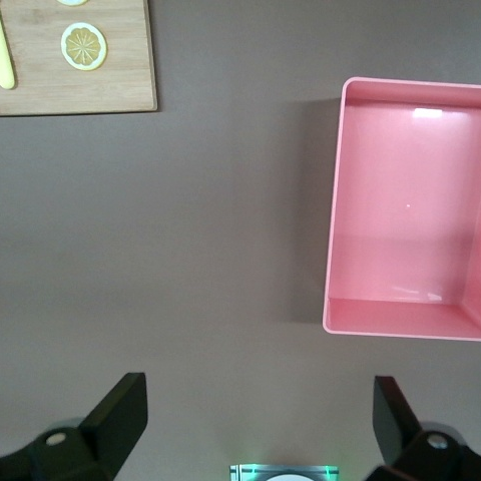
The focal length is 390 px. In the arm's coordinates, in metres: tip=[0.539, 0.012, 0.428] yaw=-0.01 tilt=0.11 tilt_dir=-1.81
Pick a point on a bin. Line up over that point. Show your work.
Bin: at (436, 85)
Where the gripper would land: (285, 219)
Error right in the image ≈ 0.181 m
Error up in the image ≈ 0.172 m
Image right, in the arm's axes = (cos(yaw), sin(yaw)) = (cos(-0.01), sin(-0.01)) = (1.000, -0.010)
Image up, in the arm's axes = (-sin(yaw), cos(yaw)) = (0.010, 1.000)
Move = error right × image right + error up × image up = 0.181 × (1.000, -0.010) + 0.172 × (0.010, 1.000) = (0.183, 0.170) m
Target = tip + move = (0.539, 0.012) + (0.183, 0.170) = (0.722, 0.182) m
Length of the move = √(0.183² + 0.170²) = 0.250 m
Already lined up (within 0.02 m)? 0.250 ≥ 0.02, so no
